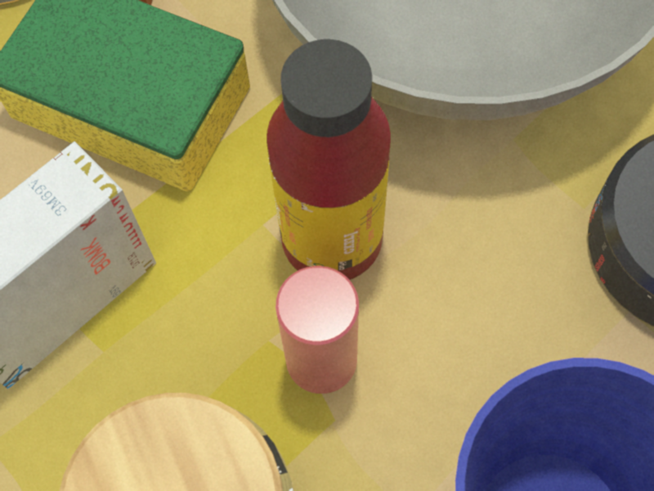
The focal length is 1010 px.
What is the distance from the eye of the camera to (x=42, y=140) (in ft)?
1.547

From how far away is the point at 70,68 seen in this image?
0.443 meters

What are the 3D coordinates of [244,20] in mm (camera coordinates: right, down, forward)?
(-40, -110, 496)

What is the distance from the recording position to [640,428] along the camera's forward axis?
0.359 meters

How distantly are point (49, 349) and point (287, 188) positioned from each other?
0.135m

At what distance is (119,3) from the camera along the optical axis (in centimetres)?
45.6

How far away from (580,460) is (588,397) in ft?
0.182

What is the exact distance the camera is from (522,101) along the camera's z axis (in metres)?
0.398

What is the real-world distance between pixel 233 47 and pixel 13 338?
156 millimetres

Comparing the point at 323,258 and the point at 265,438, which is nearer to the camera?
the point at 265,438

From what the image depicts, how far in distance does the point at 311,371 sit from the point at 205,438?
79 mm

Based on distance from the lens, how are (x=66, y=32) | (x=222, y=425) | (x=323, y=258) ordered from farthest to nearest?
1. (x=66, y=32)
2. (x=323, y=258)
3. (x=222, y=425)

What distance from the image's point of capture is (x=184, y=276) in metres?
0.444

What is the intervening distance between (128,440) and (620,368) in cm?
16.3

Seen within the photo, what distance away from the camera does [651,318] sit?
1.382 ft

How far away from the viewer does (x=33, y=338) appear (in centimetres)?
40.9

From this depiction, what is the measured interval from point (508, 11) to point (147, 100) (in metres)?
0.181

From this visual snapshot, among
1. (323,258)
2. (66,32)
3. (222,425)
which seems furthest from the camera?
(66,32)

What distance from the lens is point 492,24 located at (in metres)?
0.487

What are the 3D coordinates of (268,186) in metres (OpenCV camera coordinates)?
(-0.027, -0.027, 0.460)

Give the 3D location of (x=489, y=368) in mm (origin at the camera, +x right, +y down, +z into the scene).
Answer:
(68, 52, 425)

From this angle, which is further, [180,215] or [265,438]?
[180,215]
